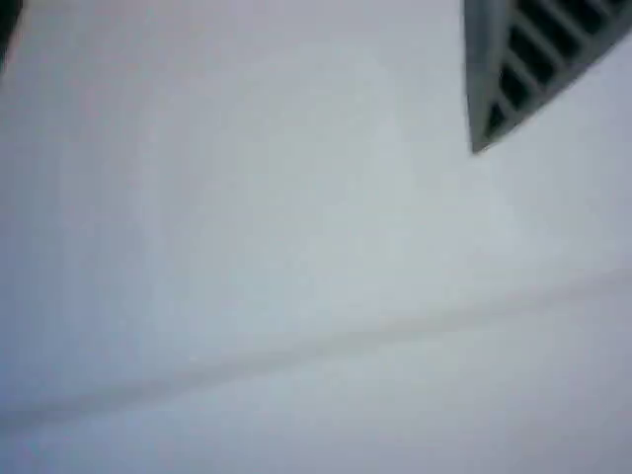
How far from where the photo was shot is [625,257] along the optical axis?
21.2cm

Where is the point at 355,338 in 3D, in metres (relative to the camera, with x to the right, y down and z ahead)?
(0.022, 0.048, 0.203)

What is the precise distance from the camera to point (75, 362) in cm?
19.4

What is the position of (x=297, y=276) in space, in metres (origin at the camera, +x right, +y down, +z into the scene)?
(-0.003, 0.019, 0.192)

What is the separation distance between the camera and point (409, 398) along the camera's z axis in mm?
217

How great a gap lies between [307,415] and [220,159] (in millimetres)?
124

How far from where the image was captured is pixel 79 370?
0.20m

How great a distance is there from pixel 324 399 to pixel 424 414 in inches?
2.04

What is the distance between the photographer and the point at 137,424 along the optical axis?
0.20 meters

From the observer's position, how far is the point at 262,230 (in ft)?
0.61

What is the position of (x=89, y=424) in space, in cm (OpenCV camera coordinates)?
(-9.7, 8.7, 20.3)

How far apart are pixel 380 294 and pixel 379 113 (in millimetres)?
78

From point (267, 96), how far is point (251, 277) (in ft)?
0.24

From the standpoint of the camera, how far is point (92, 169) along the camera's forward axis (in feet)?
0.57

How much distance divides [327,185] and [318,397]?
100 mm

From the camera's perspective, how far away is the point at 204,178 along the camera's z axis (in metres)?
0.18

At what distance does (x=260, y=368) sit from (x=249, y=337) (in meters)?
0.02

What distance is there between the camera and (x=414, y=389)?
21.6 centimetres
